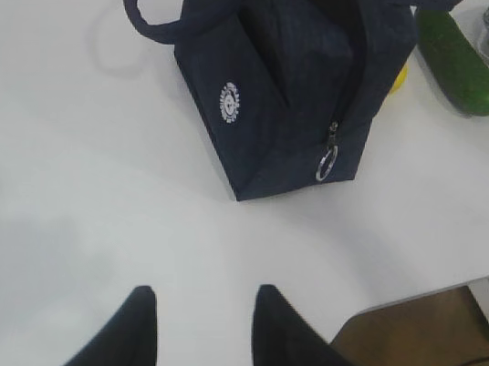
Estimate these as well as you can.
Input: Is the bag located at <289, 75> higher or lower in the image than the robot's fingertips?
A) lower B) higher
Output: B) higher
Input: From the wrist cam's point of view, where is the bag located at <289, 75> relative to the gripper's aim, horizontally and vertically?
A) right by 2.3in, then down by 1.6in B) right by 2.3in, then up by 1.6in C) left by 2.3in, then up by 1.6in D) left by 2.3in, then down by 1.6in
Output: B) right by 2.3in, then up by 1.6in
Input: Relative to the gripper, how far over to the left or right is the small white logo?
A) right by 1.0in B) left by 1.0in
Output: A) right by 1.0in
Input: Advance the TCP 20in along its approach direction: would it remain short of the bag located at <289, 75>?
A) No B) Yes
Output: A) No
